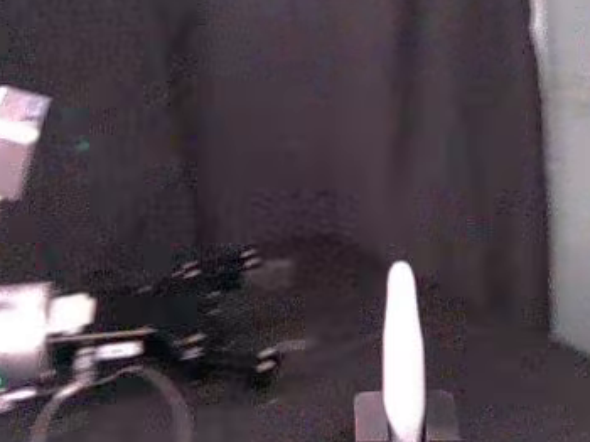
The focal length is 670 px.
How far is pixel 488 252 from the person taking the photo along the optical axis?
93.7 centimetres

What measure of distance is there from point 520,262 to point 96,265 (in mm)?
564

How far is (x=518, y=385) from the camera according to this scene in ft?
1.664

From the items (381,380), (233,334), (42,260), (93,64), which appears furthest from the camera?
(42,260)

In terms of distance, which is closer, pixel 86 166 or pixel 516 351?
pixel 516 351

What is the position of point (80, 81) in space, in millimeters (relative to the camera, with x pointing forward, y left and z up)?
(790, 250, 164)

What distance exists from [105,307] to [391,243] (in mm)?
581

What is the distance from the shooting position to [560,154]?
2.888ft

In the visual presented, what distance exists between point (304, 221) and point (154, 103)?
10.30 inches

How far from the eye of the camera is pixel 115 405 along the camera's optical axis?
559 millimetres

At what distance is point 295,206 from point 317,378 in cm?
39.7

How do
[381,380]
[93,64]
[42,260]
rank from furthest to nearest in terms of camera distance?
1. [42,260]
2. [93,64]
3. [381,380]

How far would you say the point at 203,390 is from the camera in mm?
566

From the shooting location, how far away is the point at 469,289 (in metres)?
0.959

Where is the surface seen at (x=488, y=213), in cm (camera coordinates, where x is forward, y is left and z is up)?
(91.9, -27.3, 1.1)

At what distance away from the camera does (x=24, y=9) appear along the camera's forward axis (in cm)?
75.1

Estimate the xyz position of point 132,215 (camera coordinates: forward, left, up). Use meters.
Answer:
(0.857, 0.202, 0.009)

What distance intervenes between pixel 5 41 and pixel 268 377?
555 mm

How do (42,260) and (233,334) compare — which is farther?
(42,260)

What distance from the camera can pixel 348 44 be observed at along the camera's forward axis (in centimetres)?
86.0

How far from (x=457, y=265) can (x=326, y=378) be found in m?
0.450

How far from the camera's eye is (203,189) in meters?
0.881

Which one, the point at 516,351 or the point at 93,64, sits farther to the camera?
the point at 93,64
